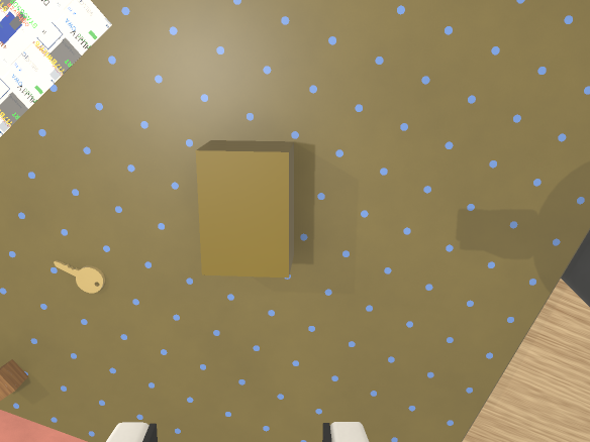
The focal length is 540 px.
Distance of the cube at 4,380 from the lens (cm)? About 45.2 cm
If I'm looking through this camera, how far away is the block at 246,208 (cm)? About 36.6 cm
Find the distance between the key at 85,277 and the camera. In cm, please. About 43.7 cm
